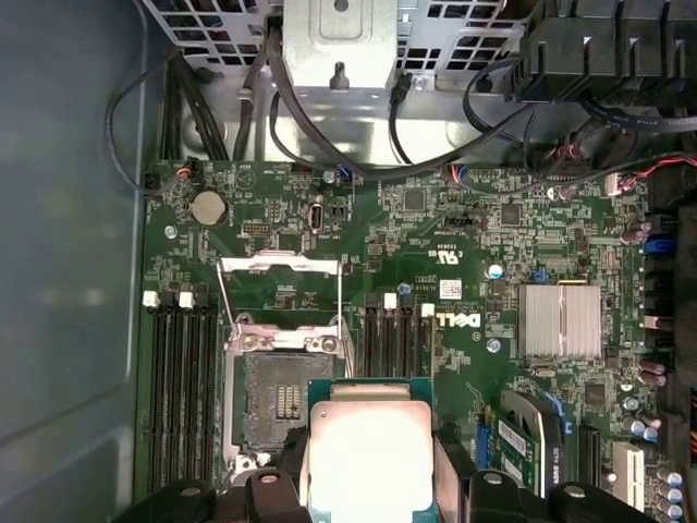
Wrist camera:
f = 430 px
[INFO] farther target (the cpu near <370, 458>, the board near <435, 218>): board
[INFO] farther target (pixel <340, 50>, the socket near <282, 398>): socket near <282, 398>
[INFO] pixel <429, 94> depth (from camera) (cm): 27.7
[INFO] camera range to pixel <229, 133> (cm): 28.0
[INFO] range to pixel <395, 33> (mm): 182
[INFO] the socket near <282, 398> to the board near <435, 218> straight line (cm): 14.0
